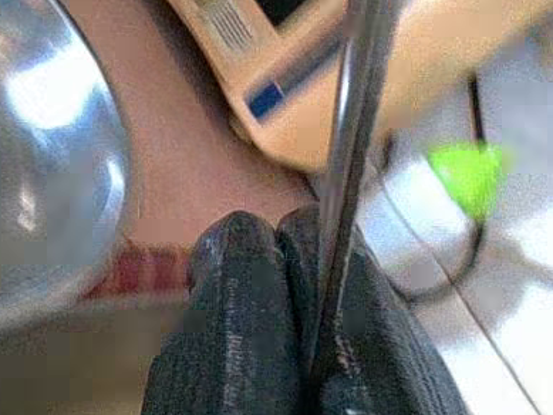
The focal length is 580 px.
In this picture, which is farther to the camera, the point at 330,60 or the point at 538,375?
the point at 538,375

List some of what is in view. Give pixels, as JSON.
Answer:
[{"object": "thin metal utensil", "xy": [366, 70]}]

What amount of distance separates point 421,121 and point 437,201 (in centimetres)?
12.2

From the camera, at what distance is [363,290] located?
0.230ft

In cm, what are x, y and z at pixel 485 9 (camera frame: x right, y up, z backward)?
(10.5, 10.1, -29.4)

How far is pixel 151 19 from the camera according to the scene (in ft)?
1.177

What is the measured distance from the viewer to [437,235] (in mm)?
333

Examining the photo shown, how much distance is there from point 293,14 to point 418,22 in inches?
2.55

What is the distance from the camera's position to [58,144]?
185mm

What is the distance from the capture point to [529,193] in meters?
0.402

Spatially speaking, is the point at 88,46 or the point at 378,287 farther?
the point at 88,46

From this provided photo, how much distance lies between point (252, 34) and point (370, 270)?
0.858 feet

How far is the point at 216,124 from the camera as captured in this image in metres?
0.345

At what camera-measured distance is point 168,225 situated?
24.5cm

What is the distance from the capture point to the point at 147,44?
33.1 cm

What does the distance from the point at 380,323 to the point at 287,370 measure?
1.2 centimetres

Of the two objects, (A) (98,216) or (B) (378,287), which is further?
(A) (98,216)

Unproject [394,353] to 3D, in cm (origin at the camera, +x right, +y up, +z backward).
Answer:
(1.2, -1.5, -6.2)
